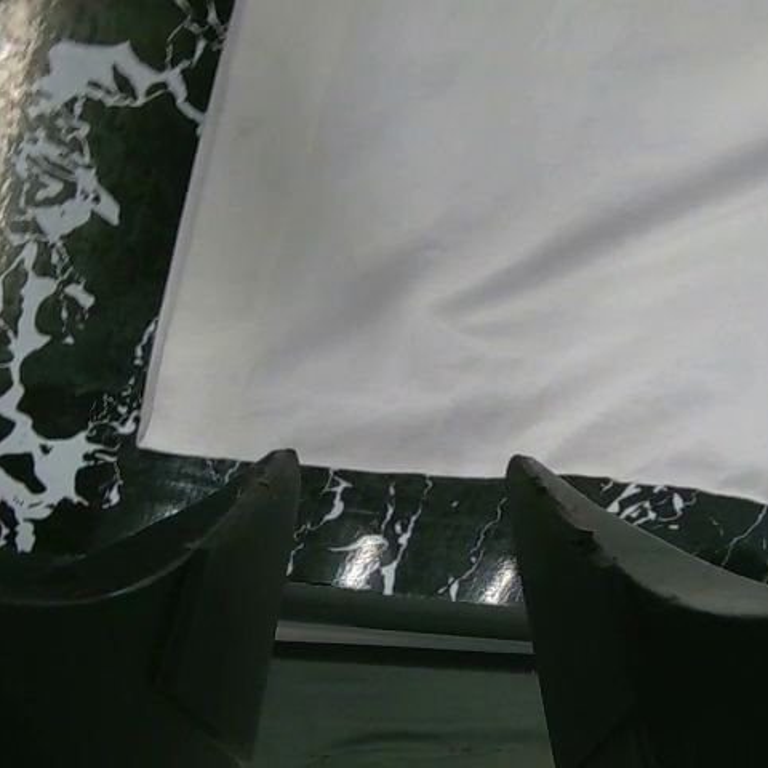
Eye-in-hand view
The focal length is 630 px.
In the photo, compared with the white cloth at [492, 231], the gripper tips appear lower.
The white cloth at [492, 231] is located 90 mm from the end effector's fingertips.
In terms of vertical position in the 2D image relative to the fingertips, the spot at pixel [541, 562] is further down.
